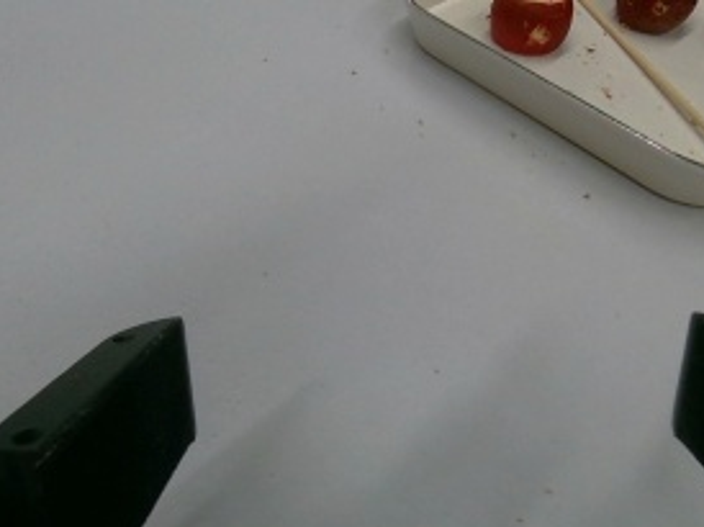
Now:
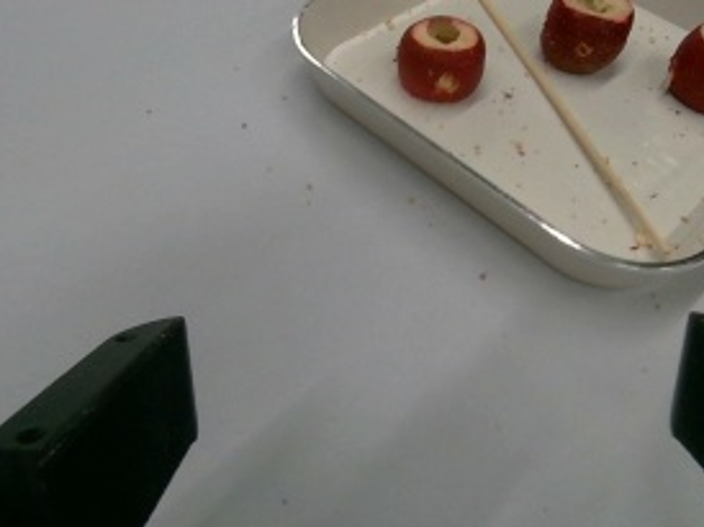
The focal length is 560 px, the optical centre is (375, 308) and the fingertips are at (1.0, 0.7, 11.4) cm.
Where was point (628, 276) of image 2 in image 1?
out of view
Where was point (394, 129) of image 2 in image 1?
[496, 66]
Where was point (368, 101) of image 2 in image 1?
[472, 41]
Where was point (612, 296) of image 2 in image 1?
out of view
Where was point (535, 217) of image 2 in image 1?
[640, 135]
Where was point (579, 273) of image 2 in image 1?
[675, 193]
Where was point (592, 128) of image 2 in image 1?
[671, 77]
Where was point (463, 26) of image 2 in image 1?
out of view
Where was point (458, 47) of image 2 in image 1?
[551, 1]
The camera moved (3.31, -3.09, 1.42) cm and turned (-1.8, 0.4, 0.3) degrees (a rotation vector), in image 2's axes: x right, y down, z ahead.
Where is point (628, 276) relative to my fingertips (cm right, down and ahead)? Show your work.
Match in image 1: out of view, so can't triangulate
Depth by eye ≈ 13.8 cm
Right of the camera = (x - centre x) × depth / focal length = (628 - 375) × 13.8 / 560 = 6.2 cm
Down from the camera = (y - centre y) × depth / focal length = (276 - 308) × 13.8 / 560 = -0.8 cm
Offset = (right, down, depth) - fingertips = (6.2, -0.8, 13.8) - (1.0, 0.7, 11.4) = (5.2, -1.5, 2.4) cm
If I closed now, would that point be between the fingertips? no
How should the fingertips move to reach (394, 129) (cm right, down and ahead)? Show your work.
Match in image 1: (496, 66)
Lens distortion: small
With the camera's turn undone = (496, 66) rotated by (1.8, -0.4, -0.3) degrees = (492, 45)
Disparity in x = 492 - 394 = 98 px
Pixels from centre = 492 - 375 = 117 px
Depth = (focal length × move right - pixels from centre × move ahead) / disparity = (560 × 3.31 - 117 × 1.42) / 98 = (1853.6 - 166.14) / 98 = 1687.46 / 98 = 17.2 cm
Right of the camera = (x - centre x) × depth / focal length = (394 - 375) × 17.2 / 560 = 0.6 cm
Down from the camera = (y - centre y) × depth / focal length = (129 - 308) × 17.2 / 560 = -5.5 cm
Offset = (right, down, depth) - fingertips = (0.6, -5.5, 17.2) - (1.0, 0.7, 11.4) = (-0.4, -6.2, 5.8) cm
If I closed now, would that point be between the fingertips? no
